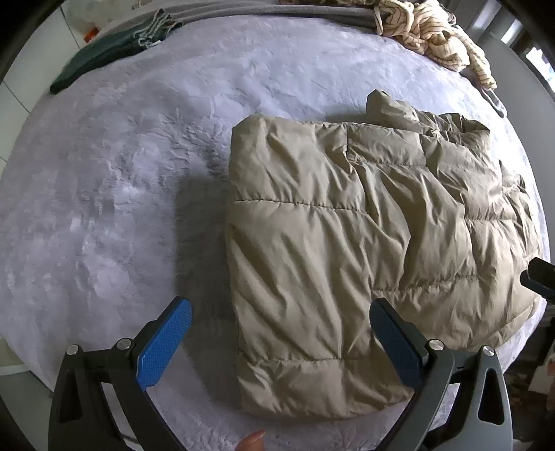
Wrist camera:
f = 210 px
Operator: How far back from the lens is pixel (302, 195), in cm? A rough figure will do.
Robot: 15
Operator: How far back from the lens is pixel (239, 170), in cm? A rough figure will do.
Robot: 15
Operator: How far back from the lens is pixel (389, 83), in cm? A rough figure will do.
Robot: 28
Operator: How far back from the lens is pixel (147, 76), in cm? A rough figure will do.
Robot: 25
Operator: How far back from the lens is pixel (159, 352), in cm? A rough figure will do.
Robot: 7
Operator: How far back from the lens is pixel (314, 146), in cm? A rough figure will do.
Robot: 17
